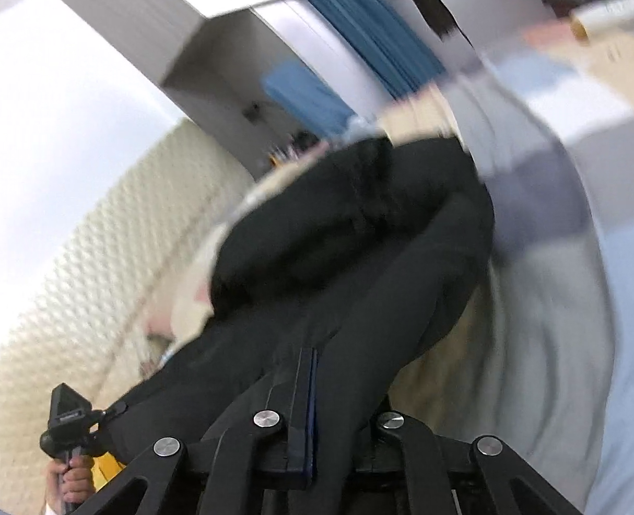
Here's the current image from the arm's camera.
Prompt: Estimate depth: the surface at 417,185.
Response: 14.3 inches

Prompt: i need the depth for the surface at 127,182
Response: 41.6 inches

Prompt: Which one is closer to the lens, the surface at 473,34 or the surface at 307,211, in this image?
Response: the surface at 307,211

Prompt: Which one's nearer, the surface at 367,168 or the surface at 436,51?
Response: the surface at 367,168

